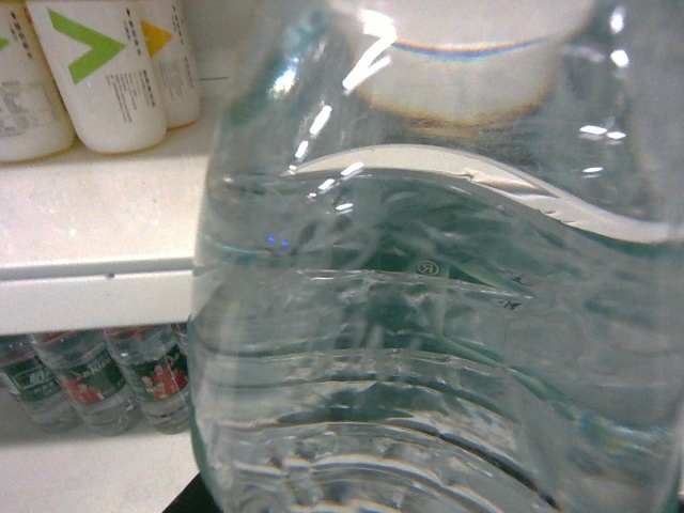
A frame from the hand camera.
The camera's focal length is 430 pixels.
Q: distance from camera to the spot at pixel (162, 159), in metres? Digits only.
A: 0.310
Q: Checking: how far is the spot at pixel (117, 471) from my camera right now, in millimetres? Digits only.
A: 427
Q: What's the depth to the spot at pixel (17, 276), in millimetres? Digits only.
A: 203
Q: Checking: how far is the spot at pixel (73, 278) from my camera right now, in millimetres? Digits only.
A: 204
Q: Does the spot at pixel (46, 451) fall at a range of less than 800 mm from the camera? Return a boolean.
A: true
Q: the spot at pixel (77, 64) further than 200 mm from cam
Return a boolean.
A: true
